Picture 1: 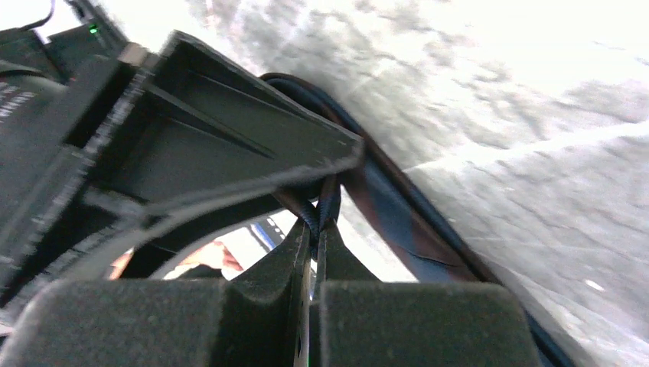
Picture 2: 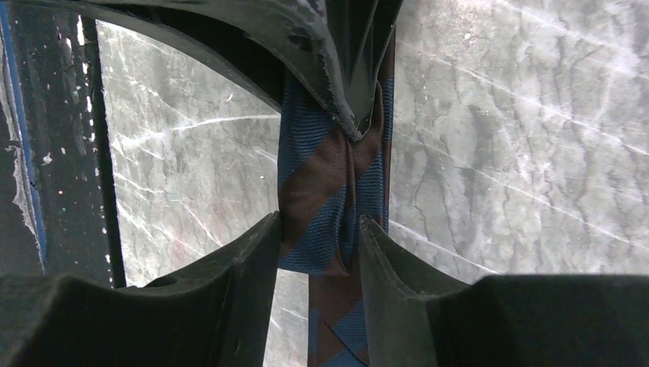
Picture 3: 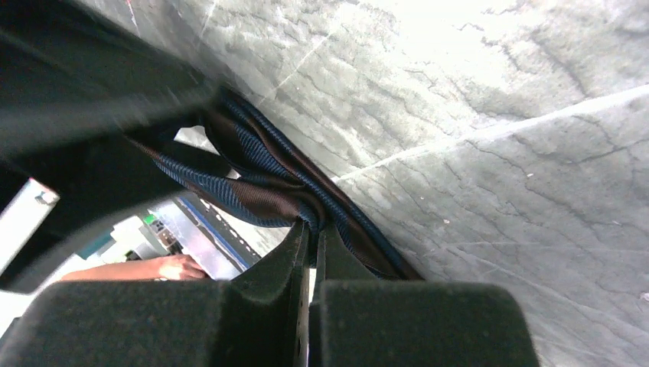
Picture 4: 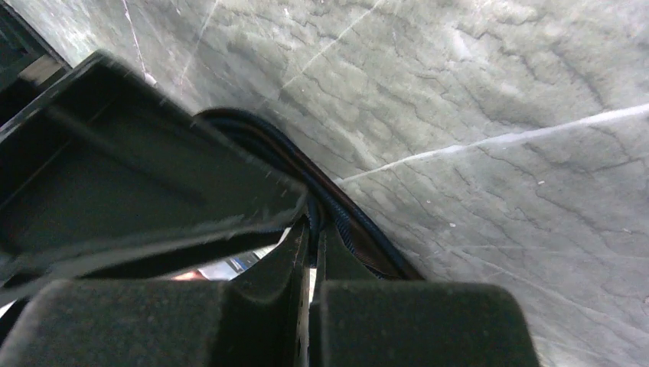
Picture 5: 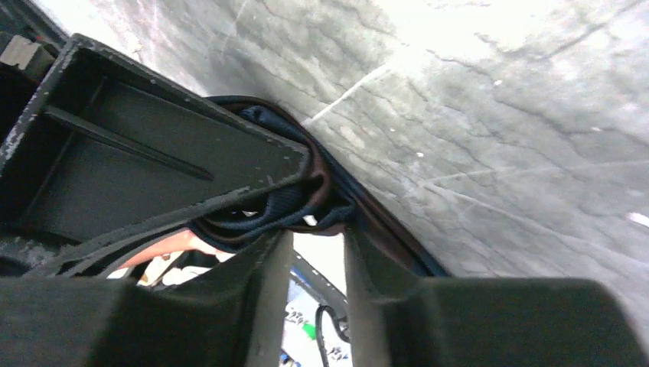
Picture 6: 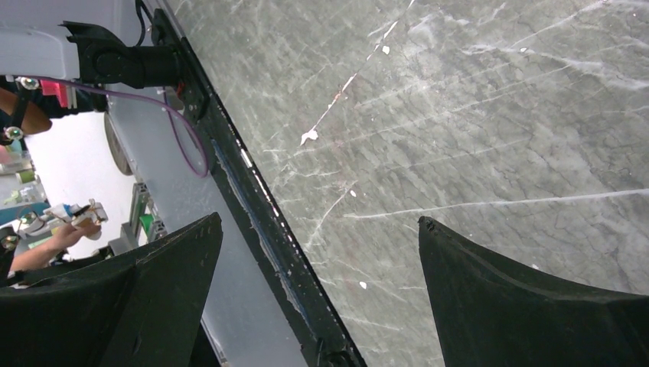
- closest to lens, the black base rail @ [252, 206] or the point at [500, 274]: the point at [500, 274]
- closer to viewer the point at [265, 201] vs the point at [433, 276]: the point at [433, 276]
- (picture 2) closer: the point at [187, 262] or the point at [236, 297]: the point at [236, 297]
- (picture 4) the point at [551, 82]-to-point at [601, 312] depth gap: 0.025m
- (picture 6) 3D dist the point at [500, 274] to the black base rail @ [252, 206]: 0.449m
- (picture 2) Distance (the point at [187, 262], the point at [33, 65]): 0.162m
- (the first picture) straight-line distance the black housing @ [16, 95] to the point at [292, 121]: 0.098m
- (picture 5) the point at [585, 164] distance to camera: 0.063m
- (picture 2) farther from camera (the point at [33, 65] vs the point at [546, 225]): the point at [33, 65]
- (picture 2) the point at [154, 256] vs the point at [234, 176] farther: the point at [154, 256]
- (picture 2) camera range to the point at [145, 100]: 0.194m
